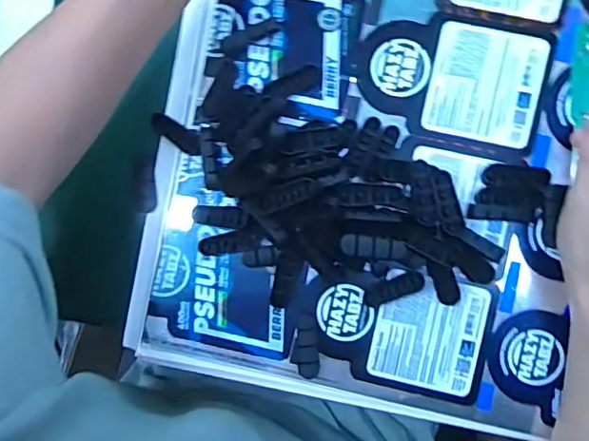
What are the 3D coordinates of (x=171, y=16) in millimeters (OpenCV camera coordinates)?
(-79, -132, 362)

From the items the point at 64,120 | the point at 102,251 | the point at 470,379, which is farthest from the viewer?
the point at 102,251

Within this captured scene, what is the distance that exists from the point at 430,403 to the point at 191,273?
0.689 ft

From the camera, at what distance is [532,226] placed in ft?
1.387

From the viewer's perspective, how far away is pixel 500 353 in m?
0.425

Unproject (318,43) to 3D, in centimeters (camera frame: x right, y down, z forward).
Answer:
(1.8, -13.7, 43.4)

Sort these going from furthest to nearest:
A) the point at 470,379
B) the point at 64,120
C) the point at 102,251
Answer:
the point at 102,251
the point at 470,379
the point at 64,120

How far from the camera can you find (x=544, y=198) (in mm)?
419

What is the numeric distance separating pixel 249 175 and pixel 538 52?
235 mm

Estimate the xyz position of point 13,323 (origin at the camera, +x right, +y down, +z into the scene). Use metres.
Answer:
(-0.162, 0.060, 0.323)

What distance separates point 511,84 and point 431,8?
83 mm

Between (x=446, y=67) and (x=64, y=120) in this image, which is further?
(x=446, y=67)

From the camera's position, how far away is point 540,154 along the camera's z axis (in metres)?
0.419

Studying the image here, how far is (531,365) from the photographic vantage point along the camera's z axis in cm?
42.3

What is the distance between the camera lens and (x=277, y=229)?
415 millimetres

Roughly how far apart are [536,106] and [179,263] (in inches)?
11.73

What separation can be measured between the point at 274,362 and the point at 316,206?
127 mm

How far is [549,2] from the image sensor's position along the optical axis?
417 mm

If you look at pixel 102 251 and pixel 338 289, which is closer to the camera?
pixel 338 289

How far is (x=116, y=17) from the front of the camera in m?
0.335

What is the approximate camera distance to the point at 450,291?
41.8 centimetres

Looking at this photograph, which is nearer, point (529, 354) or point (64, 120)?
point (64, 120)

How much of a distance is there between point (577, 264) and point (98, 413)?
0.328m
